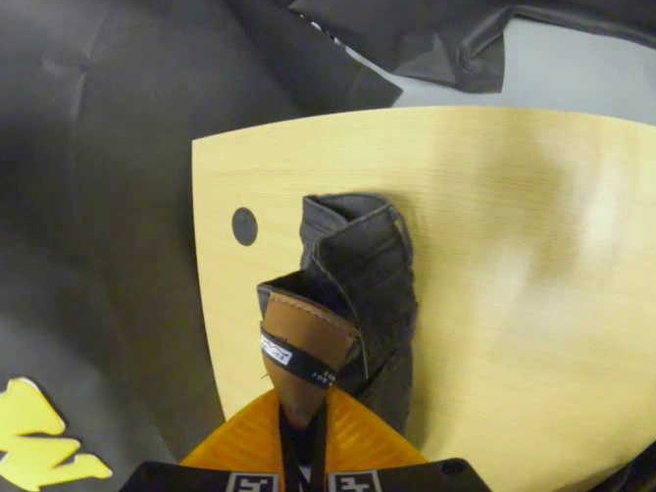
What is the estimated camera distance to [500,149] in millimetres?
211

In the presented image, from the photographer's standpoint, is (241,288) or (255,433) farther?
(241,288)

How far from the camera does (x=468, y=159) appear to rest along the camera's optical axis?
230mm

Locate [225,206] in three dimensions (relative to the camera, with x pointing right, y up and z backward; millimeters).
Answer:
(-147, 65, -432)

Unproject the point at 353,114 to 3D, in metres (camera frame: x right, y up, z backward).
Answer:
(0.028, 0.148, -0.289)

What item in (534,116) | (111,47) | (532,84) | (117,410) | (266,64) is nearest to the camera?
(534,116)

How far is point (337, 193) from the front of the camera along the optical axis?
1.029 ft

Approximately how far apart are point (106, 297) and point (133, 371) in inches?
6.54

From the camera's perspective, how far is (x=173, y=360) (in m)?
0.49

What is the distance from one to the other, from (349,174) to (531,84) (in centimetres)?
94.7

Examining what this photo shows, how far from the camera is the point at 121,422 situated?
0.40 meters

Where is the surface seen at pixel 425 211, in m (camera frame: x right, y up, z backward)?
(0.085, 0.034, -0.264)

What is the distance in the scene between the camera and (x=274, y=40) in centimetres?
53.2

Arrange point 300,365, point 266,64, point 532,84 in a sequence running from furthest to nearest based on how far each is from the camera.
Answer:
1. point 532,84
2. point 266,64
3. point 300,365

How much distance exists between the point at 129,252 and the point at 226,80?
378mm

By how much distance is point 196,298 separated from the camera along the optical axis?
0.52 metres

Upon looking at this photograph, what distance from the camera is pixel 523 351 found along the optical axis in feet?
0.73

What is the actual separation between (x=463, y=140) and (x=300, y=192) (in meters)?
0.19

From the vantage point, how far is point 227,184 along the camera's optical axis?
0.42 metres

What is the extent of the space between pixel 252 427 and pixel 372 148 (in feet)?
0.89

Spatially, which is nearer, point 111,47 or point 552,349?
point 552,349

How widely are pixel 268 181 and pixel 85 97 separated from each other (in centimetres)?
31.2

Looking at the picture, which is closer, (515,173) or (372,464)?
(372,464)
